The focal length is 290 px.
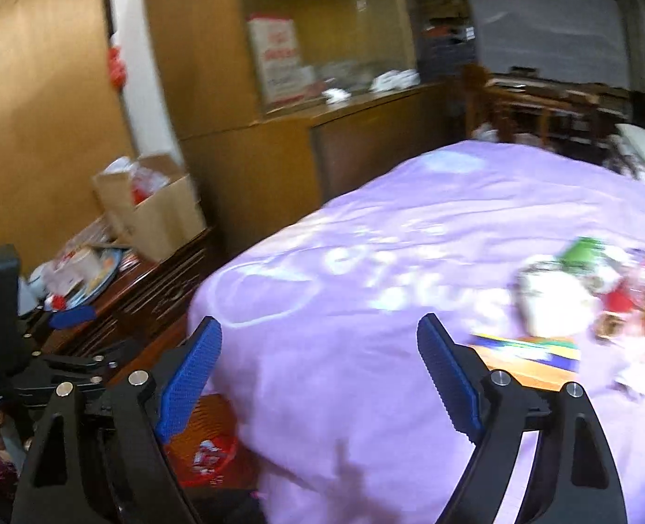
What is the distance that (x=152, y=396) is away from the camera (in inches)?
2.61

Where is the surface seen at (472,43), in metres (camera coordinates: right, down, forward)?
(1.707, -2.402, 2.177)

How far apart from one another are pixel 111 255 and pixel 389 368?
2.742 feet

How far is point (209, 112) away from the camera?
1.982 ft

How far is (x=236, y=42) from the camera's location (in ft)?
1.462

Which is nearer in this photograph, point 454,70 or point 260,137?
point 260,137

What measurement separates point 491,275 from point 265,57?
632 mm

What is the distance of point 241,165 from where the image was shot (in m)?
0.652

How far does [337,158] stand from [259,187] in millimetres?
209

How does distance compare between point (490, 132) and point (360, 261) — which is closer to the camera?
point (360, 261)

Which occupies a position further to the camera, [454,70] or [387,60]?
[454,70]

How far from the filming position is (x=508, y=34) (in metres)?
1.795

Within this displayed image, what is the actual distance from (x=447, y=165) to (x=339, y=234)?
350 millimetres

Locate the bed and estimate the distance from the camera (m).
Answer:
(343, 317), 0.302 m

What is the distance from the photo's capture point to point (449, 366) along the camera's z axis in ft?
0.268

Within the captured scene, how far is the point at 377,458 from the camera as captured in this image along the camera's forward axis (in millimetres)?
177

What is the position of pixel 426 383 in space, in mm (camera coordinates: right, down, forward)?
(89, 105, 221)

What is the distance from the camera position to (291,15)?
55.7 centimetres
